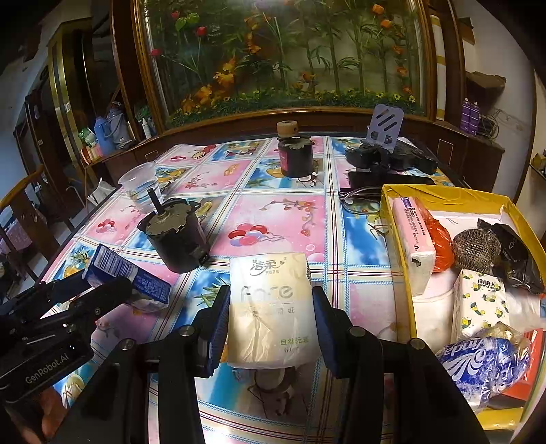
**What's the z-distance of pixel (x=99, y=162) from the camera in centimetres?**
133.1

**How much distance separates the camera from the cream tissue pack at pixel (x=270, y=283) in centimetres?**
11.3

**Is the distance from the camera to pixel (x=263, y=240) smaller than the distance from the camera to the yellow box at pixel (x=389, y=219)? (Y/N)**
N

**From this vantage point, how far off is the Vinda pack at pixel (x=128, y=274) in centimetres?**
13.3

**pixel (x=425, y=190) further from lens than pixel (x=156, y=255)
(Y/N)**
N

